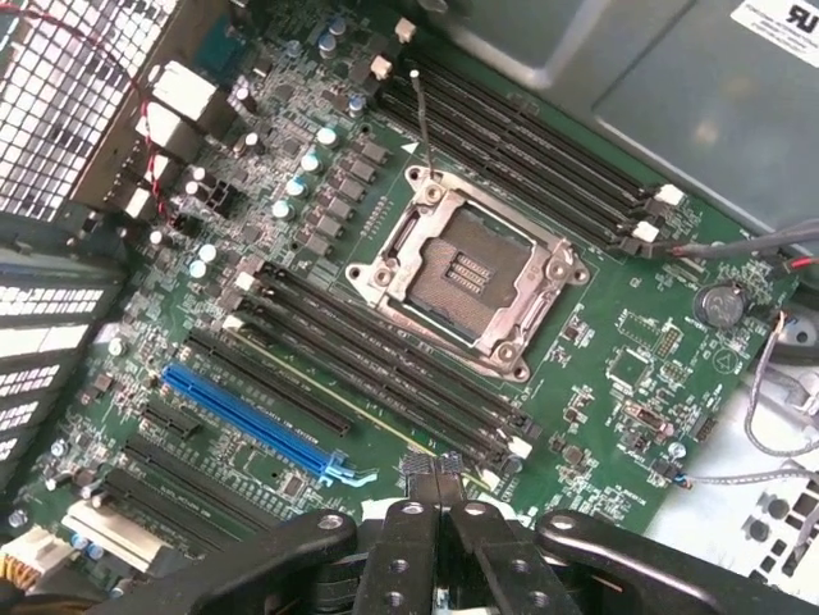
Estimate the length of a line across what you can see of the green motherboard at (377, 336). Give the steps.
True span ≈ 29.1 cm
Edge pixels: (141, 239), (684, 462)
Apparent span = √((684 − 141)² + (462 − 239)²) = 587 px
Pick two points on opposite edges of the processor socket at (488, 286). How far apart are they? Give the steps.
True span ≈ 8.3 cm
Edge pixels: (393, 230), (543, 318)
Apparent span = √((543 − 393)² + (318 − 230)²) = 174 px
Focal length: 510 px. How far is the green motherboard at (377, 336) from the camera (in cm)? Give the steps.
Depth = focal length × true span ÷ apparent span = 510 × 29.1 ÷ 587 = 25.3 cm
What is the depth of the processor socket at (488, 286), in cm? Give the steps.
Depth = focal length × true span ÷ apparent span = 510 × 8.3 ÷ 174 = 24.3 cm
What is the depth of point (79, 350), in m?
0.24
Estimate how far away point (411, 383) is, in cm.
24.4
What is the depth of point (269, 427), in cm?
24.0
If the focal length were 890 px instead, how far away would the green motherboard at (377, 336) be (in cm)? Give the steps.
Depth = focal length × true span ÷ apparent span = 890 × 29.1 ÷ 587 = 44.1 cm
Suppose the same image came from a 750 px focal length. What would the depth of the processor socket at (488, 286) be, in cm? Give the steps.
Depth = focal length × true span ÷ apparent span = 750 × 8.3 ÷ 174 = 35.8 cm
